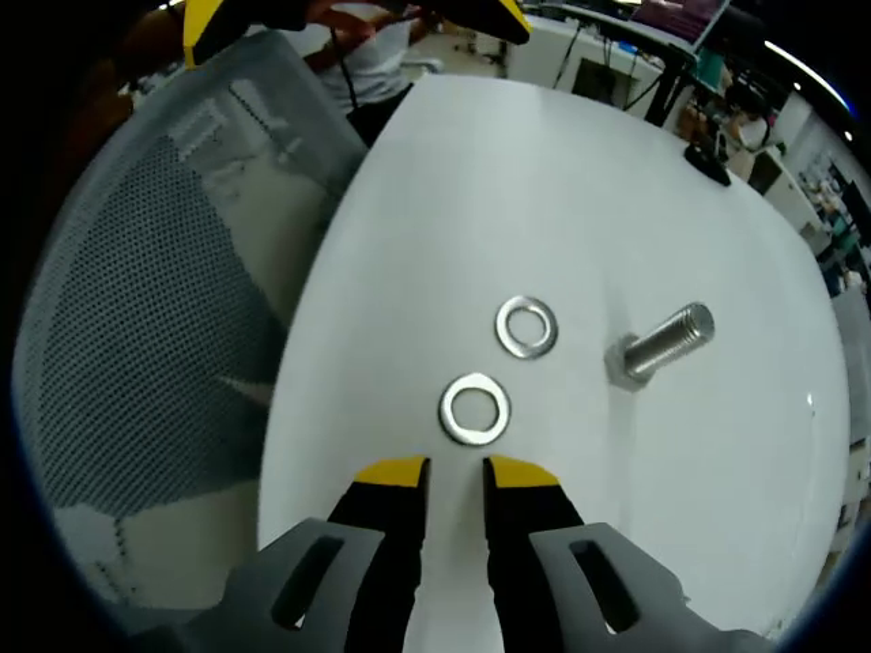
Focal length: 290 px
<question>Does nudging the small washer located at 472,381 on its right side, as the camera sees it, move it closer or farther, relative to the large bolt located at 633,359?</question>
<answer>Farther.</answer>
<question>Sliding the large bolt located at 633,359 toward the small washer located at 472,381? Push it right or left, as the camera sees it?</question>
<answer>Left.</answer>
